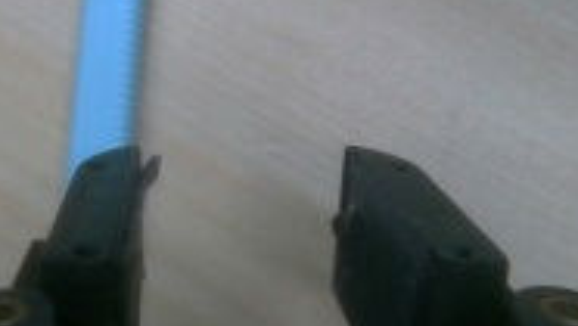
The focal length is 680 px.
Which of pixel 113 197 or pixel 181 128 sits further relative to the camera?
pixel 181 128

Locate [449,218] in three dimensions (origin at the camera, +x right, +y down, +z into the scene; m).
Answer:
(0.018, 0.006, 0.082)

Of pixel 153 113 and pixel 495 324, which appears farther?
pixel 153 113

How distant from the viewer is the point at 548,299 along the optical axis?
76mm

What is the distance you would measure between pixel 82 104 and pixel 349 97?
0.176 ft

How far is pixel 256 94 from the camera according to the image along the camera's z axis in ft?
0.454

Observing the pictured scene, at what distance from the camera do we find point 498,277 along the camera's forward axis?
0.245 feet

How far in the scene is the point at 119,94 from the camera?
131 mm

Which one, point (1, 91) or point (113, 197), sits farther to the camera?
point (1, 91)

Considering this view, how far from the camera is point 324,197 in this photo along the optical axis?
13.7 centimetres

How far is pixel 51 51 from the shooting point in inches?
5.39

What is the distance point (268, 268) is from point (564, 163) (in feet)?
0.198

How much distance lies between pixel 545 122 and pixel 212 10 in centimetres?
6.9

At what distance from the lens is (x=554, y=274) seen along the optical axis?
13.8 cm

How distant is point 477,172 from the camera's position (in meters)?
0.139

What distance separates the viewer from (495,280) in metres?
0.075

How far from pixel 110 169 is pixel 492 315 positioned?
0.163ft

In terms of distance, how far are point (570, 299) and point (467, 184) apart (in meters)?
0.064

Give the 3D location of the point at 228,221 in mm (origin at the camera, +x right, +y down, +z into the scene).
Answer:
(-13, 12, 136)

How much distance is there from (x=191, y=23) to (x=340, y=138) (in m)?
0.039

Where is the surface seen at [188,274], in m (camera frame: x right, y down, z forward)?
(-0.020, 0.022, 0.134)
